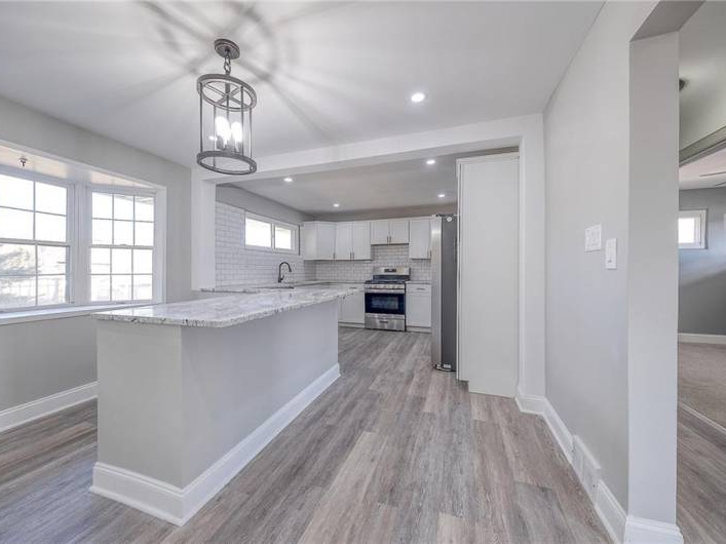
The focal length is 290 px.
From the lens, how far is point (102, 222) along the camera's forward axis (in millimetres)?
2908

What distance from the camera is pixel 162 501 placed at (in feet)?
4.48

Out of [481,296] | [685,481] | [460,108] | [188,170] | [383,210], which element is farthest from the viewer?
[383,210]

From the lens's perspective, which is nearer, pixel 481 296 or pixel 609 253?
pixel 609 253

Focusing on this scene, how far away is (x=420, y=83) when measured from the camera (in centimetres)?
203

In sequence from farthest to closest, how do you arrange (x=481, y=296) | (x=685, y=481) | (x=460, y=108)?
(x=481, y=296) → (x=460, y=108) → (x=685, y=481)

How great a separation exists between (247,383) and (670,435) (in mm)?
2013

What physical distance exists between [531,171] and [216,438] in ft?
9.51

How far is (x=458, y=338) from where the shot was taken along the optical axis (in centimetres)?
291

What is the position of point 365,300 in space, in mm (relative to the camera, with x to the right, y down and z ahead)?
(18, 555, 5719)

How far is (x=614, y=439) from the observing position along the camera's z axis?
134cm

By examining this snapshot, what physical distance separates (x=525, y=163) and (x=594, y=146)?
3.18 ft

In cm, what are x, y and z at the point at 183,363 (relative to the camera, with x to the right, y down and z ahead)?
(-84, 43, 134)

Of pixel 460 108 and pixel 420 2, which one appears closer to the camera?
pixel 420 2

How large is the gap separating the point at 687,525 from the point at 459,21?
2.60 meters

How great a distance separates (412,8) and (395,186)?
3.07m

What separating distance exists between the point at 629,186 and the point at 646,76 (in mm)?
440

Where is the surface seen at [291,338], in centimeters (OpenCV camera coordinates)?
(-58, 53, 232)

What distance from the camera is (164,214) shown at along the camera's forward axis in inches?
127

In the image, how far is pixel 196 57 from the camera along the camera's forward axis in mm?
1720

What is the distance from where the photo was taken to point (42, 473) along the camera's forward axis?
1604 millimetres

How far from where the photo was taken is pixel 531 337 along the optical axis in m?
2.46

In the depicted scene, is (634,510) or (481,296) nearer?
(634,510)
